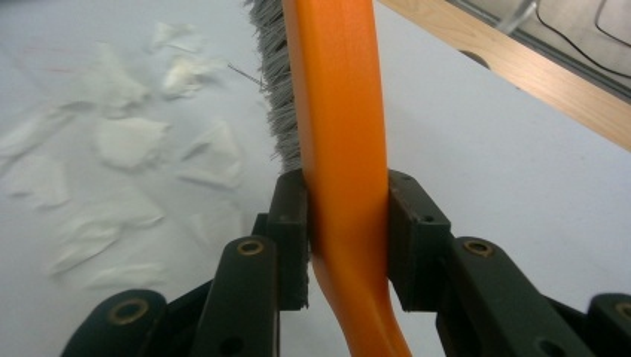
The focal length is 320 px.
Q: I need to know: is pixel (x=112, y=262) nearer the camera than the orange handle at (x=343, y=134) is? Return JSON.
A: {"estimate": false}
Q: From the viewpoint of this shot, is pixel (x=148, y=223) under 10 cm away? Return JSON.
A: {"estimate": false}
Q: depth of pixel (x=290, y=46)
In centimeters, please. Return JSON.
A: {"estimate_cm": 8.7}
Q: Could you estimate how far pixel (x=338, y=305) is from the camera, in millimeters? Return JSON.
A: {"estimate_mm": 92}
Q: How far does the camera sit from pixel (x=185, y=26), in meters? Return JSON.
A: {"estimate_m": 0.295}
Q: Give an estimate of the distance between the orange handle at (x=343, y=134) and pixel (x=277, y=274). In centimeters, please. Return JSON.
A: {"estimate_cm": 3.9}
